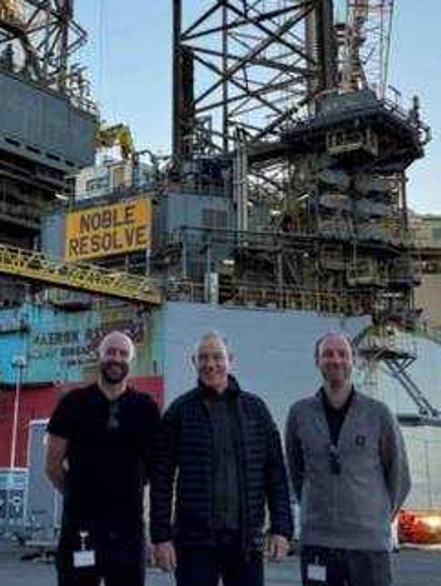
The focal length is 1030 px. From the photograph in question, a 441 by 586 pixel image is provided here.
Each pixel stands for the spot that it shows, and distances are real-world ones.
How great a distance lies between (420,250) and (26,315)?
28.1 metres

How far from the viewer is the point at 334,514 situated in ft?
17.4

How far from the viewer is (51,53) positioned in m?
56.6

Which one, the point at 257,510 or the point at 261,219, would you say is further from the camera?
the point at 261,219

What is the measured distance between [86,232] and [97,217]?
84 cm

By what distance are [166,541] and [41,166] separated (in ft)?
162

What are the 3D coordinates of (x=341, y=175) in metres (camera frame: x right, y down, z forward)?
(5.32, -5.20, 45.19)

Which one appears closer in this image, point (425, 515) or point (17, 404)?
point (425, 515)

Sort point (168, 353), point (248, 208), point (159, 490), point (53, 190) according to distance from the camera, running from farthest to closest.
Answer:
point (53, 190) > point (248, 208) > point (168, 353) > point (159, 490)

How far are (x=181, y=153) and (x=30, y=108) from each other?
8324 mm

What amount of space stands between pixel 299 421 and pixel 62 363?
115 ft

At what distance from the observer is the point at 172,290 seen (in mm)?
40416

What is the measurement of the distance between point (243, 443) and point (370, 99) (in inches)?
1599

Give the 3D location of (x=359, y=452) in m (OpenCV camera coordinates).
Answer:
(0.70, 0.79, 5.36)

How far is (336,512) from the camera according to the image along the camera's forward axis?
5.29 meters

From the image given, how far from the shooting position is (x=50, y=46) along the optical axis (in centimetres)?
5652

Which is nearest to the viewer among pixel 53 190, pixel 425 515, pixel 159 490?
pixel 159 490

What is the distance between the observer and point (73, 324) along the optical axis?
3998 centimetres

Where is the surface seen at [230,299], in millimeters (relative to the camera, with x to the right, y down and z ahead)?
(393, 211, 42865)

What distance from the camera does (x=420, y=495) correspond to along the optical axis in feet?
141

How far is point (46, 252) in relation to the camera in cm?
4635

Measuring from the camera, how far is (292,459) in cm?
550

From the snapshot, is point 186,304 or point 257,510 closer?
point 257,510
